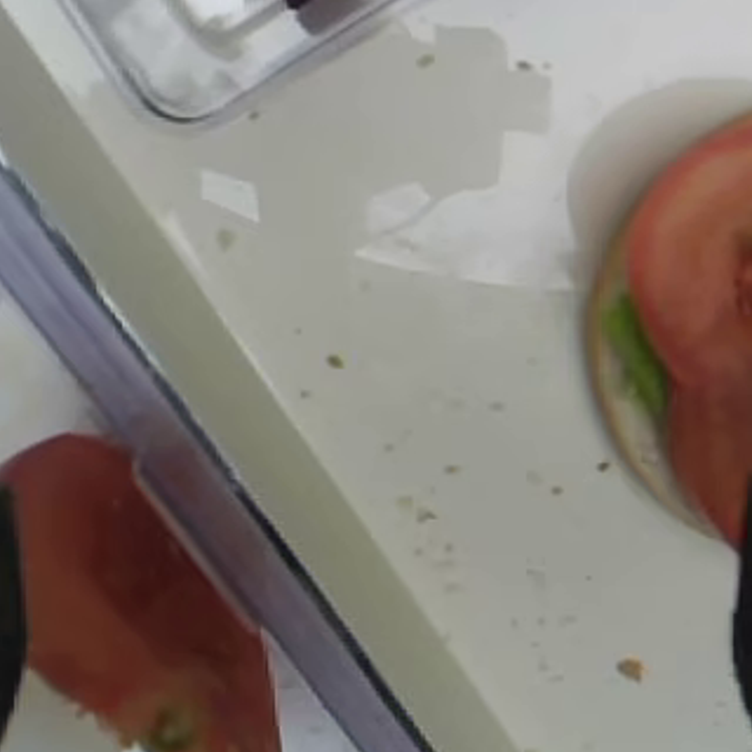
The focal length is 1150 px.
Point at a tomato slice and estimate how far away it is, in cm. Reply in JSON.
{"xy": [132, 633], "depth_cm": 19.1}
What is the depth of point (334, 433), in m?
0.23
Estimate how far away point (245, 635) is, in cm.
21.2
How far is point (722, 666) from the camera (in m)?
0.26
